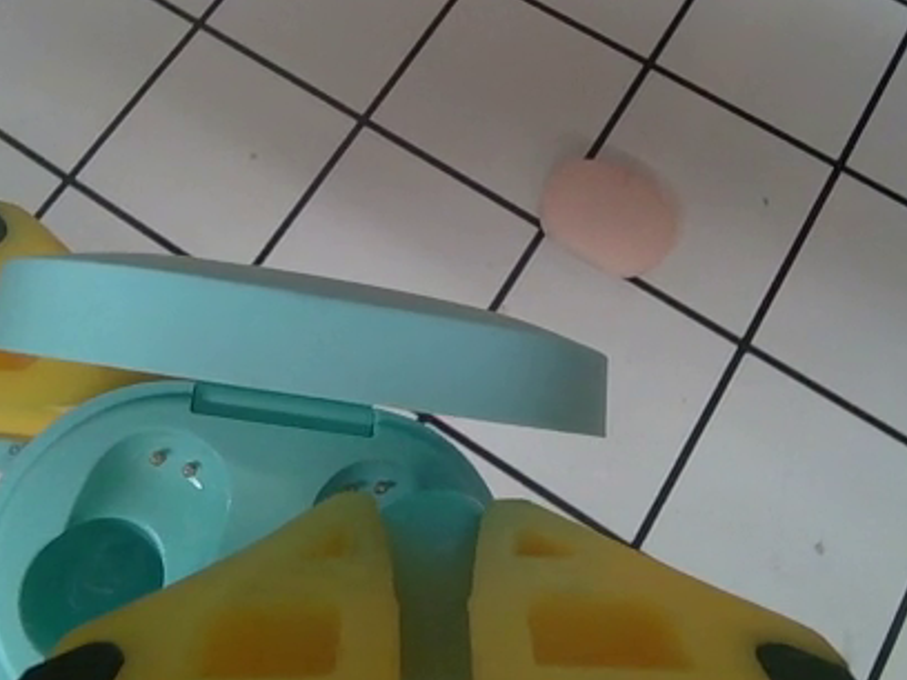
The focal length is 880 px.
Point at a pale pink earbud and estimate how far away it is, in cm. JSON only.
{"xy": [610, 216], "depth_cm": 37.6}
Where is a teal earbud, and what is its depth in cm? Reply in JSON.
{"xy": [421, 532], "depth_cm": 8.4}
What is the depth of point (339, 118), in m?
0.419
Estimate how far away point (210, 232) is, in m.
0.401
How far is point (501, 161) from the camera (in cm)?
41.0
